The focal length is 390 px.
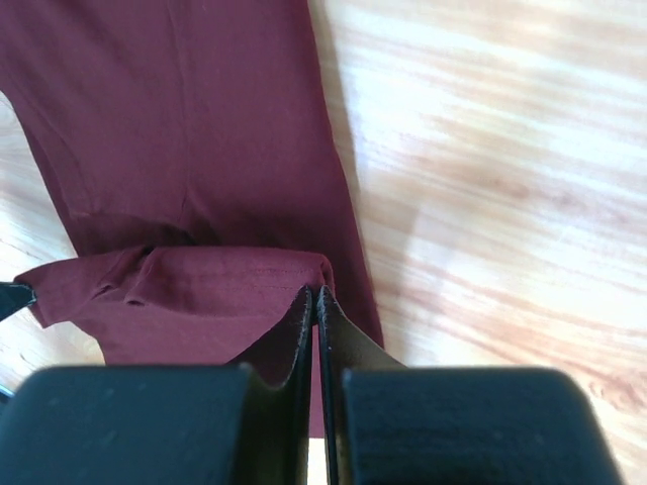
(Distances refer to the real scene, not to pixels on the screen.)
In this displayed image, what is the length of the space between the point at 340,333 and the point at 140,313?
0.23 m

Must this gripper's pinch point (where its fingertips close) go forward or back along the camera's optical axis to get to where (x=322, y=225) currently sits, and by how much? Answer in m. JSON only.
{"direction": "forward", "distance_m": 0.064}

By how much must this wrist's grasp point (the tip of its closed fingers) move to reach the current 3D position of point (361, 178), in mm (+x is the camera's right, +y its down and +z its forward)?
(22, -52, 48)

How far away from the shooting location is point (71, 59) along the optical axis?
23.5 cm

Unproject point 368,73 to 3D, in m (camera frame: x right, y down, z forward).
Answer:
(0.022, -0.075, 0.175)

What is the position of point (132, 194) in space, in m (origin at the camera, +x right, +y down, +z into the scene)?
(-0.125, -0.031, 0.261)

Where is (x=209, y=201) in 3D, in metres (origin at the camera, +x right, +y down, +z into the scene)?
(-0.065, -0.024, 0.235)

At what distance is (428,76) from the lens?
0.546ft

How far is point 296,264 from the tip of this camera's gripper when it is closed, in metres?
0.04

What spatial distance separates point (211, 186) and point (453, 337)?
162mm

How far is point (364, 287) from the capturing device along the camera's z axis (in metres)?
0.22

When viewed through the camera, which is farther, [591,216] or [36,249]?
[36,249]

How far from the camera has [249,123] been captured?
20.2 centimetres

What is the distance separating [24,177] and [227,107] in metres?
0.21

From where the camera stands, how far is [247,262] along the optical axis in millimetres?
202

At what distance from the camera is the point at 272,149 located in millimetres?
203

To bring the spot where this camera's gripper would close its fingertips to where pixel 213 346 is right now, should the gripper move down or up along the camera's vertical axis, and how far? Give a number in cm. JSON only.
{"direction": "down", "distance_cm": 5.5}

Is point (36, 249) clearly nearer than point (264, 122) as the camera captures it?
No

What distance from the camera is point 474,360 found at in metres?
0.22

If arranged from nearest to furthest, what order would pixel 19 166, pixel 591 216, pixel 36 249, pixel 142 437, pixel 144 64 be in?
pixel 142 437 → pixel 591 216 → pixel 144 64 → pixel 19 166 → pixel 36 249

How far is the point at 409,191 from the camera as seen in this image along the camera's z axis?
0.19 meters

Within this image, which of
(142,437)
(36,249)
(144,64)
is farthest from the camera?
(36,249)

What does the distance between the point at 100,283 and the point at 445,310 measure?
0.696 feet

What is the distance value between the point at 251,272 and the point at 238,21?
0.12 metres

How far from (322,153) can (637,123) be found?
128 mm

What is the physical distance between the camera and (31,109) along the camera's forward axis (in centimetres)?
26.6

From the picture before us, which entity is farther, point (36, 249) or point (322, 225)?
point (36, 249)
